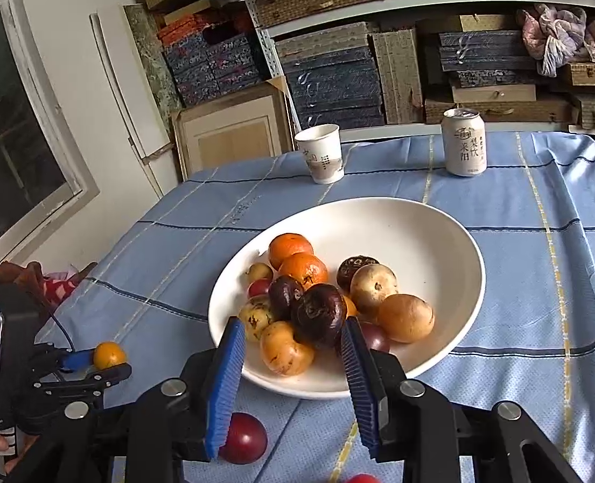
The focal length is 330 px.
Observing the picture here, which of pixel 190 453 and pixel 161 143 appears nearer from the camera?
pixel 190 453

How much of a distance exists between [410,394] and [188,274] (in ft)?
1.286

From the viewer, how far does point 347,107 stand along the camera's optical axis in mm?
1311

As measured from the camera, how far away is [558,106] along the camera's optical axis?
90.4cm

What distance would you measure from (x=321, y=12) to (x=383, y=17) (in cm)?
26.5

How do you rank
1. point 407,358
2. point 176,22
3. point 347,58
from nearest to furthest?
point 407,358 < point 347,58 < point 176,22

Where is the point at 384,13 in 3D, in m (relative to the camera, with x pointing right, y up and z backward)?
(0.358, 0.932, -1.090)

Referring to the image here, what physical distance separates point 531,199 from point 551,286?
0.155 m

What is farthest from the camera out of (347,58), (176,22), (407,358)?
(176,22)

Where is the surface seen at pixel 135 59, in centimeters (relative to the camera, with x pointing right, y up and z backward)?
(-79.7, 90.4, -132.2)

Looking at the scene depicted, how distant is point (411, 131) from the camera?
1253mm

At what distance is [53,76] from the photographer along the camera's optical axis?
0.995 metres

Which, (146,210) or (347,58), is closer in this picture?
(347,58)

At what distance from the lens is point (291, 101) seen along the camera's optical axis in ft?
4.404

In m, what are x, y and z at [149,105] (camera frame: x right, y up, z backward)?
(-0.745, 0.689, -1.455)

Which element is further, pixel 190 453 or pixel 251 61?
pixel 251 61

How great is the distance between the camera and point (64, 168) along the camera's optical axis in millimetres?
1183

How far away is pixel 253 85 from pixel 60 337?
1239 millimetres

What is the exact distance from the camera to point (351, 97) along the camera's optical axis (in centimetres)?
127.8

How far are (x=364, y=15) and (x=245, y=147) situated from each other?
2.543 feet

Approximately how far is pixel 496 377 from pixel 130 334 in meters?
0.387

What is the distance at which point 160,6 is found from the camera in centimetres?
129.4

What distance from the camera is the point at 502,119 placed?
1.042 m
